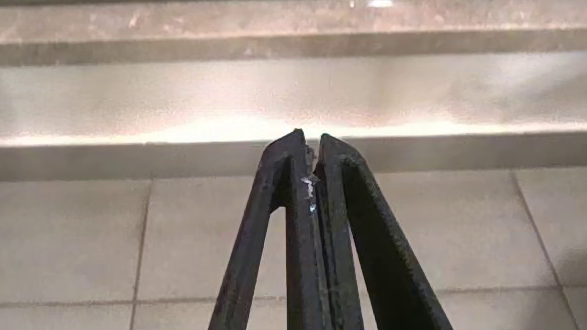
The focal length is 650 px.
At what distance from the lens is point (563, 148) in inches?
41.91

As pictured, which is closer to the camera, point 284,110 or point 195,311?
point 195,311

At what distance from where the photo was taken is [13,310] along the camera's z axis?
0.88 m

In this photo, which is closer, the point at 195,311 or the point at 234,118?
the point at 195,311

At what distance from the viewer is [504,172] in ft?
3.53

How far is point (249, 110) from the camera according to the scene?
99.2cm

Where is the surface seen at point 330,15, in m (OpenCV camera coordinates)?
(0.049, -0.205, 0.912)

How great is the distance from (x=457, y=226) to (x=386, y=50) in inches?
11.34

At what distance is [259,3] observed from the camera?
926 millimetres

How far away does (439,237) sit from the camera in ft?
3.22

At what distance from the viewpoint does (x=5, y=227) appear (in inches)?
38.51

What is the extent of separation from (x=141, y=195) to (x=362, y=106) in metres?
0.37

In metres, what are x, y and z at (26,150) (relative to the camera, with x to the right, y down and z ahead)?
(-0.417, -0.024, 1.005)

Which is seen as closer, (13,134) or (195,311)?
(195,311)

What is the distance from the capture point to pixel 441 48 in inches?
35.86

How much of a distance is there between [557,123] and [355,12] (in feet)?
1.23

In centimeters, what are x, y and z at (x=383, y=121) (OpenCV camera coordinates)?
(13.6, -6.8, 102.5)

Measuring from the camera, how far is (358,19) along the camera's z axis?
0.91 m

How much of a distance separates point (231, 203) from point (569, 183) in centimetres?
53.2

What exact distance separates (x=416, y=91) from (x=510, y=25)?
0.16m

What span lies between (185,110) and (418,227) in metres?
0.39
